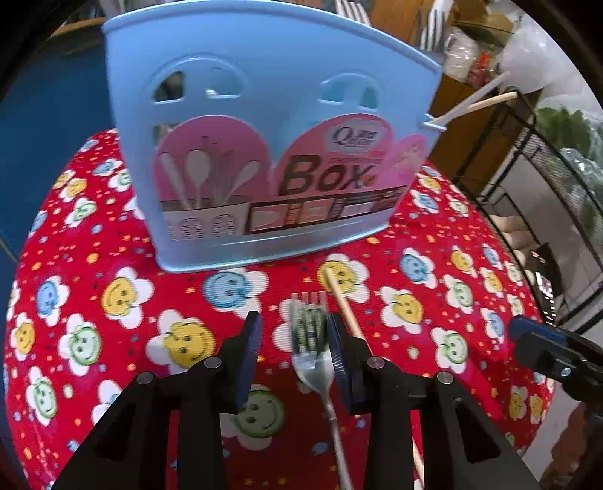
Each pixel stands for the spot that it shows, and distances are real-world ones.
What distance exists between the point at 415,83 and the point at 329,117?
0.050 meters

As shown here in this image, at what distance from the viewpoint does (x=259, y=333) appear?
11.0 centimetres

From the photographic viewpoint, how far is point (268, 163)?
0.303ft

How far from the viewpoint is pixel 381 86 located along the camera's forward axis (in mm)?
75

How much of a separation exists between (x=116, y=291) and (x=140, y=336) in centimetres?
3.7

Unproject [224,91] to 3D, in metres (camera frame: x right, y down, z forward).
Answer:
(-0.024, -0.057, 0.061)

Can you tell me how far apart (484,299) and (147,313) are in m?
0.284

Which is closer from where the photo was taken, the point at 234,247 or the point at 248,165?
the point at 248,165

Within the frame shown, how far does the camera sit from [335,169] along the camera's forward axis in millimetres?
108

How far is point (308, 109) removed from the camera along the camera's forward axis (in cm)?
7.7

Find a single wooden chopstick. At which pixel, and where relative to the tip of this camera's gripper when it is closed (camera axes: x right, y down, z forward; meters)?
(345, 302), offset (0.031, -0.007, 0.012)

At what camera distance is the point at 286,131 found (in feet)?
0.268

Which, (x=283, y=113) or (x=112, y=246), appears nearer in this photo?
(x=283, y=113)

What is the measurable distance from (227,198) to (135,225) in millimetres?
103

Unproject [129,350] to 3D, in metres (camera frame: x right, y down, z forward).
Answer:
(-0.095, 0.052, 0.099)

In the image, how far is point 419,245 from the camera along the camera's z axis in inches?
7.72

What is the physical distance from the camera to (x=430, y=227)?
0.719 feet

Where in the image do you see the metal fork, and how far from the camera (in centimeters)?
[311, 343], 12.6 centimeters

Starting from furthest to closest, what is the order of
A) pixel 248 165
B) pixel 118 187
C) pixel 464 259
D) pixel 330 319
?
pixel 464 259 > pixel 118 187 > pixel 330 319 > pixel 248 165

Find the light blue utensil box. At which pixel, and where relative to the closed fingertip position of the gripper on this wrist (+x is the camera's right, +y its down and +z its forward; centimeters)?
(264,124), offset (-1.2, -8.5, -5.4)
